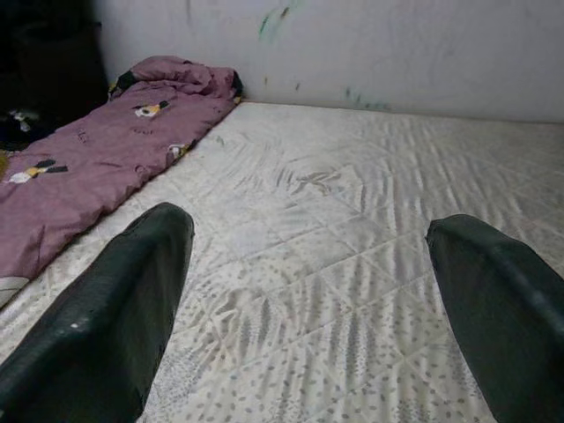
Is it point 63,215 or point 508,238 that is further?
point 63,215

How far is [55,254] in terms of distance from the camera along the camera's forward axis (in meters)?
0.65

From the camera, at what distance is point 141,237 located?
0.08 meters

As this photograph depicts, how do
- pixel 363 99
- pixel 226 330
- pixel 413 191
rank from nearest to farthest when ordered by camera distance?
pixel 226 330
pixel 413 191
pixel 363 99

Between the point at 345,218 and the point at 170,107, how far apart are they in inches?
30.53

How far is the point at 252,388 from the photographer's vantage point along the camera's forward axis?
1.471 ft

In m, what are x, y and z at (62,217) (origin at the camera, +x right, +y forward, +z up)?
(-0.424, 0.701, -0.015)

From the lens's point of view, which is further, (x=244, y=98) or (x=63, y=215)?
(x=244, y=98)

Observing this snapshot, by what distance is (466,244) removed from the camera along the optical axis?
84 mm

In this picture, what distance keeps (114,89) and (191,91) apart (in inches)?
13.20

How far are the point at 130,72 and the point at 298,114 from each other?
662 millimetres

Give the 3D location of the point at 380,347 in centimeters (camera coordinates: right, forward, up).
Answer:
(13.5, 49.3, -18.9)

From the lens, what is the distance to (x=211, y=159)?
0.97 metres

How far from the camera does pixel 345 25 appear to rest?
117.3cm

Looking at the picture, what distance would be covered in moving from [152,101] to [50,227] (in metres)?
0.71

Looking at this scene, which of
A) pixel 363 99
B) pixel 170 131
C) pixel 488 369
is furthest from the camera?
pixel 363 99

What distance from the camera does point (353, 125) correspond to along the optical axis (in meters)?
1.16

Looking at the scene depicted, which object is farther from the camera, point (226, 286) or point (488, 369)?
point (226, 286)

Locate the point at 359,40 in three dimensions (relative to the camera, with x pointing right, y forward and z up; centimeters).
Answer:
(25.7, 118.6, 55.7)

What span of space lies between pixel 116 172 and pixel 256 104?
0.63 meters

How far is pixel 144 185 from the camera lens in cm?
86.2

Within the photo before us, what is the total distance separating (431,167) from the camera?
36.36 inches

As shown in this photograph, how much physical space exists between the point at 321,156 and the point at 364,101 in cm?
43.1
